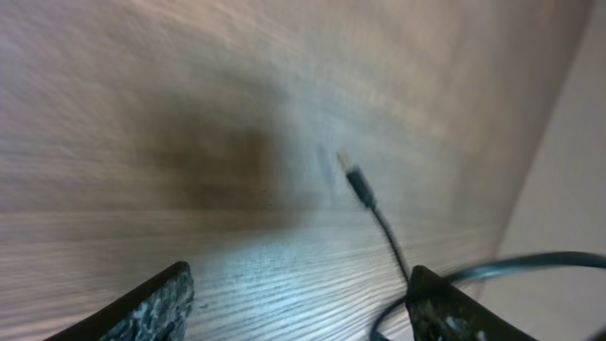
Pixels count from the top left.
estimated depth of pixel column 17, row 315 (mm): 114
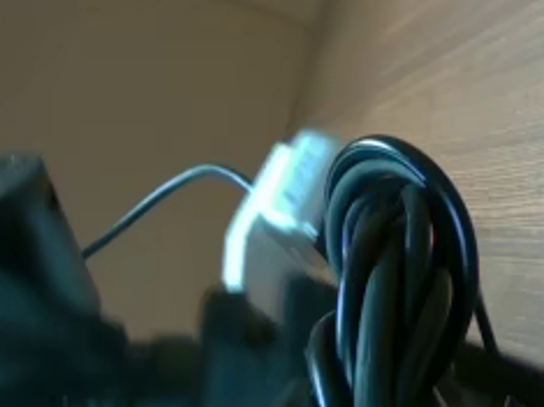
estimated depth of pixel column 468, row 156 (mm): 483
